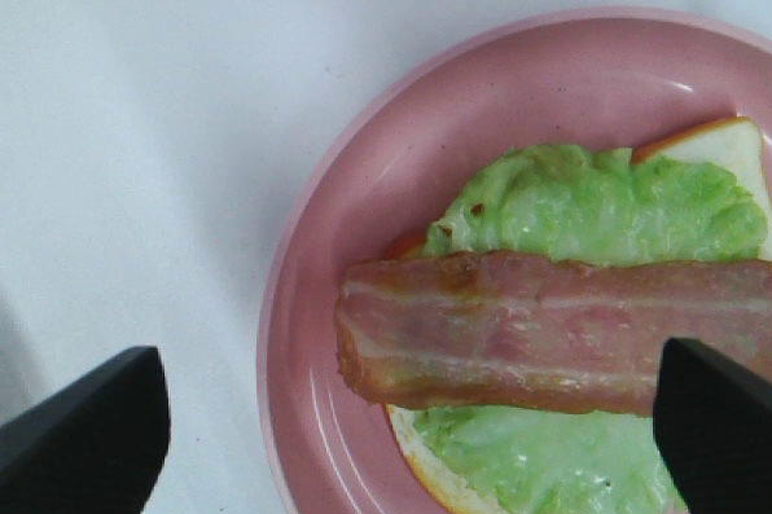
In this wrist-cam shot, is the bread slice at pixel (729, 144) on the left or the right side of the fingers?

Right, I think.

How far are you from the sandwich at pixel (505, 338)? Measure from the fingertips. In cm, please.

Looks like 6.6cm.

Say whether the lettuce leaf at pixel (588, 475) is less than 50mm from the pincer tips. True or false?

False.

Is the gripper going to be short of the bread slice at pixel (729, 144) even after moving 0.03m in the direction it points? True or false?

True.

